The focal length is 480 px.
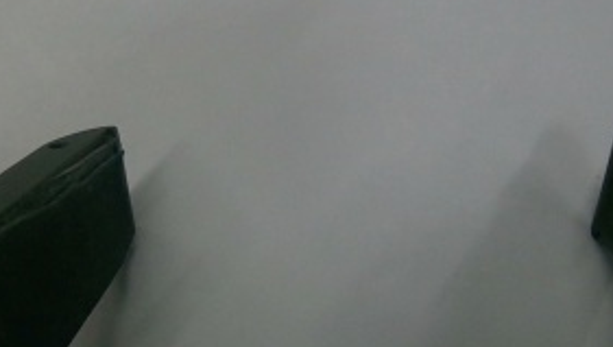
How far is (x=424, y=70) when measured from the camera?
0.380 feet

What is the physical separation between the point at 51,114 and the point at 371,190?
0.077 meters

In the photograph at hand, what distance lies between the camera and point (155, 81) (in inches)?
4.56

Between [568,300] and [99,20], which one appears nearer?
[568,300]

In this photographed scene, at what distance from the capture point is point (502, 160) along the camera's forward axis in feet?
0.350

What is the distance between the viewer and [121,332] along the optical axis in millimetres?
90

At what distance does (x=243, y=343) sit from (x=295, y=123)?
0.049 metres

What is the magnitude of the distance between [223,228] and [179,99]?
1.34 inches

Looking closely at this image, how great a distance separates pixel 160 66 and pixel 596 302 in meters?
0.110

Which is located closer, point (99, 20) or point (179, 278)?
point (179, 278)

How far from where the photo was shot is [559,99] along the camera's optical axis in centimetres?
11.2

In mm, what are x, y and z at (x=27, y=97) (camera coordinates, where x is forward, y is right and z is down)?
(115, -66, -18)

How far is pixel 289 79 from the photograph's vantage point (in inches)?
4.55

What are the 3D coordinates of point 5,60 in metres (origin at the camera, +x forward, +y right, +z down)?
(0.119, -0.074, -0.028)

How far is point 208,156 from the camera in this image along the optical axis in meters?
0.108

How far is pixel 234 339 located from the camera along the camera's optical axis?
94 millimetres

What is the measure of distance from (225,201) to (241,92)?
2.8 centimetres

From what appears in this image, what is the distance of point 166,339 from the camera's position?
0.094m

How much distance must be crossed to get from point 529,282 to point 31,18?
135 mm

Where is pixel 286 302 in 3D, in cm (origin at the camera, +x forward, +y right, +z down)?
(9.6, -0.4, 2.6)
